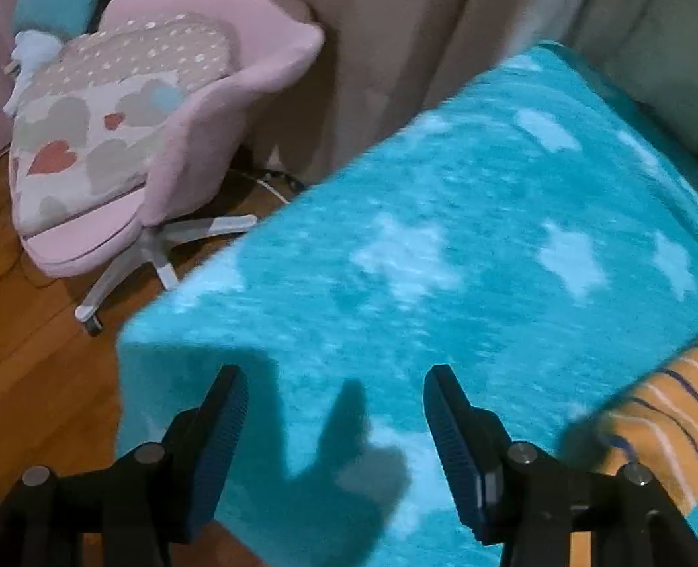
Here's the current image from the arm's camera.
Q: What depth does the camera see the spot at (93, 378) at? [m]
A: 0.839 m.
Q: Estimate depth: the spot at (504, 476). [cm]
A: 7.3 cm.
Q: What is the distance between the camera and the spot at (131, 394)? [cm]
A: 18.0 cm.
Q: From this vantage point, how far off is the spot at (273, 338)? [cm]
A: 18.7 cm.
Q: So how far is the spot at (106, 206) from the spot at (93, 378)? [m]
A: 0.527 m.
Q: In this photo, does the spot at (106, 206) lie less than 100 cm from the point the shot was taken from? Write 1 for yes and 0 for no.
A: 1
